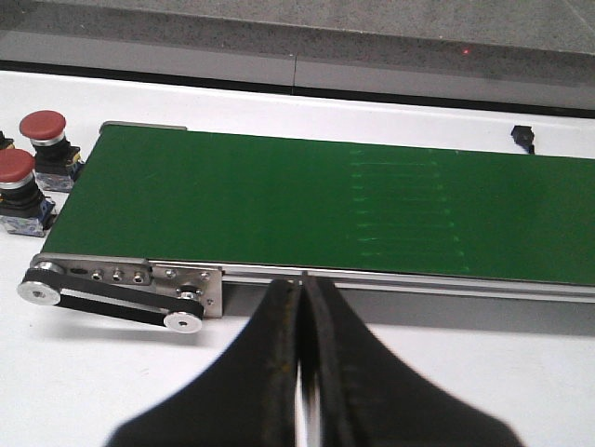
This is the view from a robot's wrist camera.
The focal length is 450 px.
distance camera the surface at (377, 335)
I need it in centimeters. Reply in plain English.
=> Maybe 37.5 cm.
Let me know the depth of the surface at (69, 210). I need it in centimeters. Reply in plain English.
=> Estimated at 35.0 cm.
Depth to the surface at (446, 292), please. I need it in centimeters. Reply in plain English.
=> Estimated at 34.5 cm.
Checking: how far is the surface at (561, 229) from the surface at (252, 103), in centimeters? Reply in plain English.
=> They're about 37.4 cm apart.
